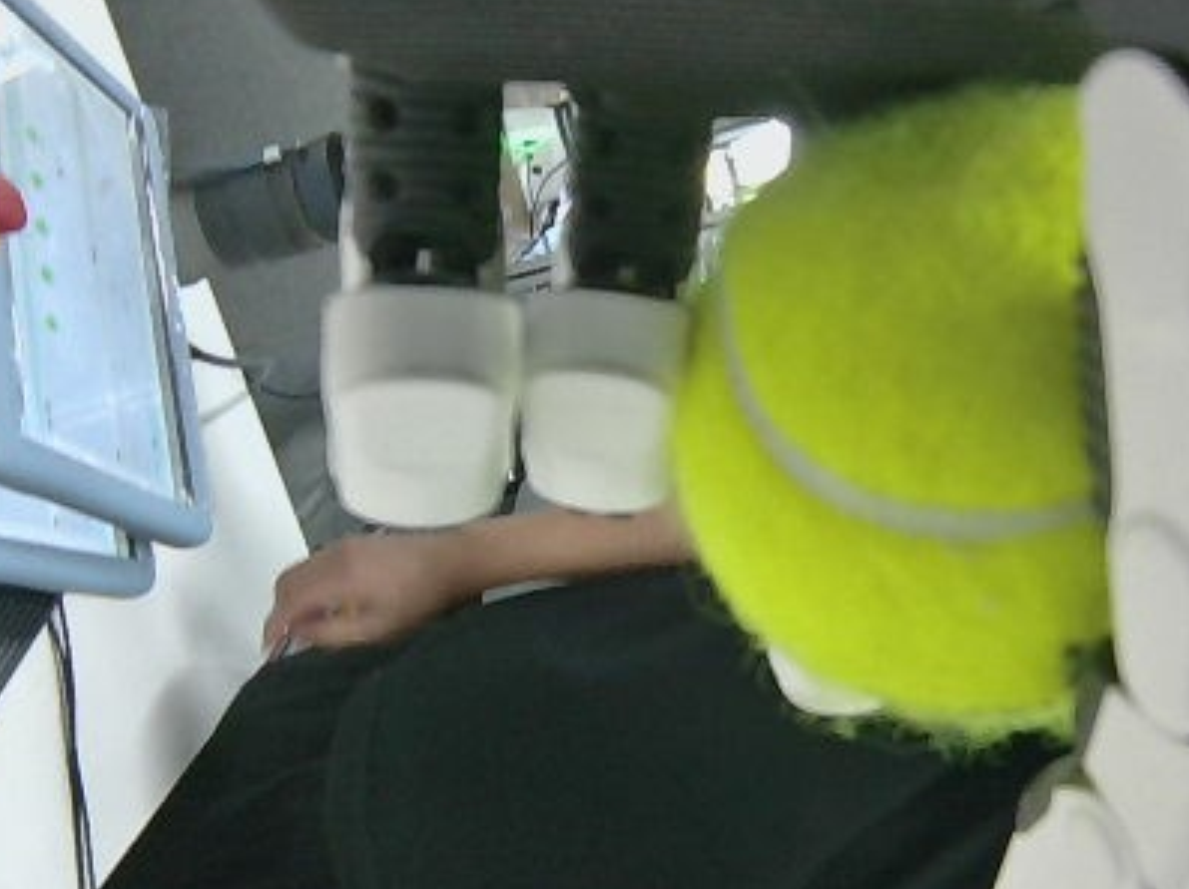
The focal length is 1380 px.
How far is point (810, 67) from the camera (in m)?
0.10
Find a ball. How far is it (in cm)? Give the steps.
Location: (888, 459)
Edges: (870, 120), (898, 718)
Apparent size = sqrt((898 - 870)^2 + (718 - 120)^2) = 599 px
True size ≈ 5.0 cm
Depth = focal length * true size / apparent size = 1380 * 5.0 / 599 = 11.5 cm
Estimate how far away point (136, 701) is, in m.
1.00
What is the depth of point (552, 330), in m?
0.14
